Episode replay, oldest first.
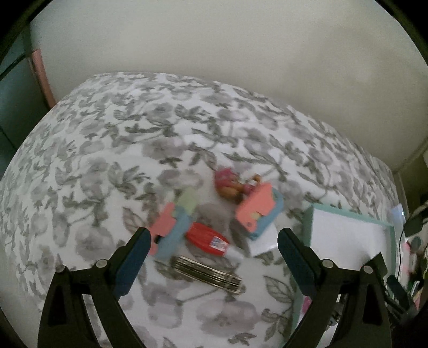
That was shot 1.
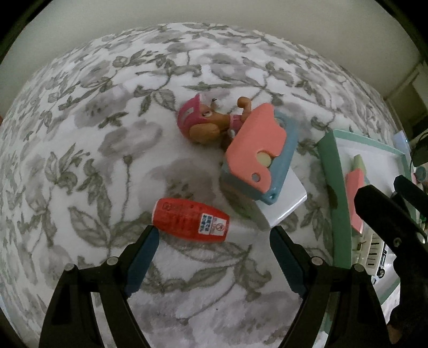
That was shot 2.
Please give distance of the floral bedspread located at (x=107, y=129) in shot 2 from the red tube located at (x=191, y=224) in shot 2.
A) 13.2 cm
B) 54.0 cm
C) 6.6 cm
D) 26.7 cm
A
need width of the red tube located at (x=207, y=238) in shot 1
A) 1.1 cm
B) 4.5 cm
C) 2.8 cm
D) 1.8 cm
C
